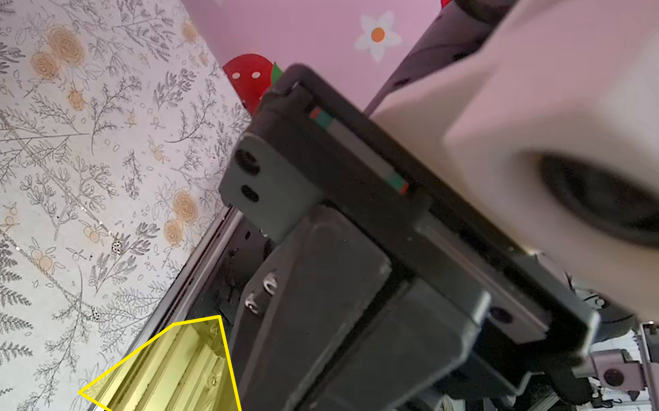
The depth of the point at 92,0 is 464 mm.
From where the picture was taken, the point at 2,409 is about 278 mm away.
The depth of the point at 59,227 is 356 mm.
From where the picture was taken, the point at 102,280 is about 379 mm away.
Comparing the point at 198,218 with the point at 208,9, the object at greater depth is the point at 208,9.
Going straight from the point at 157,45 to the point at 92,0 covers 90 mm.
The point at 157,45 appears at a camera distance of 540 mm.
